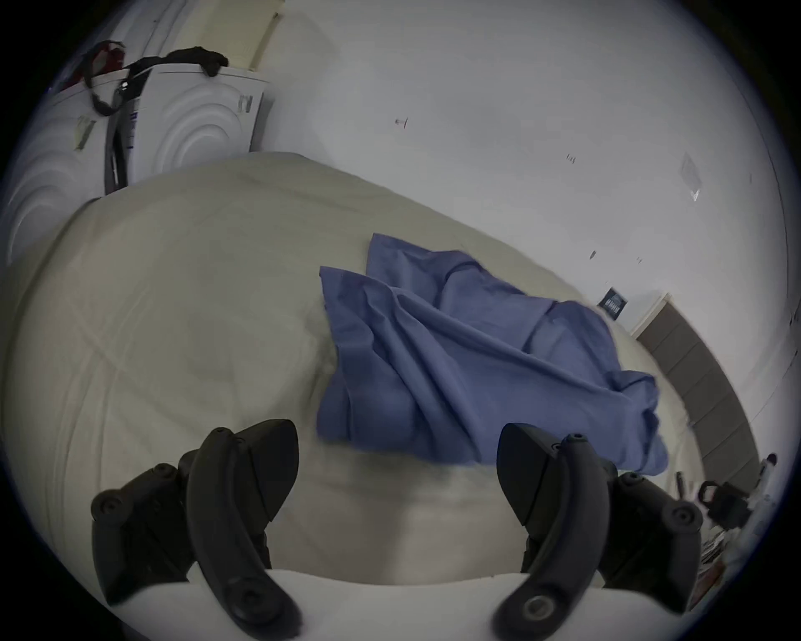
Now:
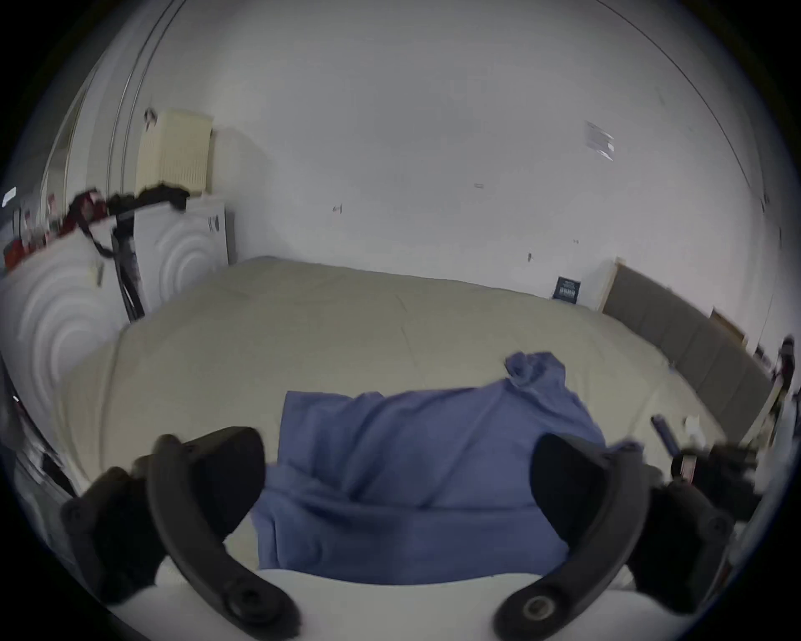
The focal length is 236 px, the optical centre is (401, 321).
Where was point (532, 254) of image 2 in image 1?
[595, 254]
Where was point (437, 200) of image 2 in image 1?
[521, 152]
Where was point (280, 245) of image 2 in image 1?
[316, 146]
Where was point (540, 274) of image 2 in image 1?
[594, 277]
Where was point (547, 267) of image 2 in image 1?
[603, 273]
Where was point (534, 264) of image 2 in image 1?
[592, 264]
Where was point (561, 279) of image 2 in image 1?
[611, 291]
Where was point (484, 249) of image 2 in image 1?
[552, 226]
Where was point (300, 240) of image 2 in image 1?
[342, 145]
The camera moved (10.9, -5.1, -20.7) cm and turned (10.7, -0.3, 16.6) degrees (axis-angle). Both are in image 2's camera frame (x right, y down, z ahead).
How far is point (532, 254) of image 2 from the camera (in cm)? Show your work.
Match in image 1: (595, 254)
Lens distortion: too large to triangulate
Depth ~ 107.8 cm
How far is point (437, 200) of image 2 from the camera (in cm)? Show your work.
Match in image 1: (521, 152)
Lens distortion: too large to triangulate
Depth ~ 98.9 cm
